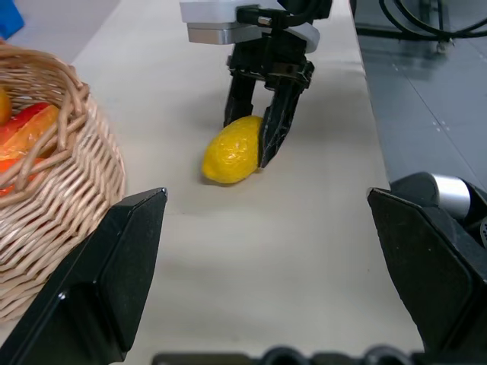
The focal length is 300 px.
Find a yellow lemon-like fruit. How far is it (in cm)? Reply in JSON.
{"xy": [230, 160], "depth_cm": 23.8}
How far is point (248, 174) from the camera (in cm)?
25.2
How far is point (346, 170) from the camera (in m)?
0.257
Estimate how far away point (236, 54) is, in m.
0.243
